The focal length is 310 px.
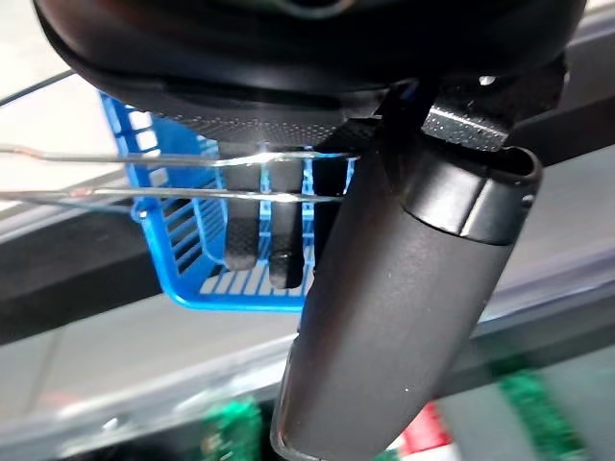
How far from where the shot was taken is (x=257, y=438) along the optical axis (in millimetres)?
367

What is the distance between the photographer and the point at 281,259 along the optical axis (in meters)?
0.144

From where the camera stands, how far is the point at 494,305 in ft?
1.092

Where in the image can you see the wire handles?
[183,160]
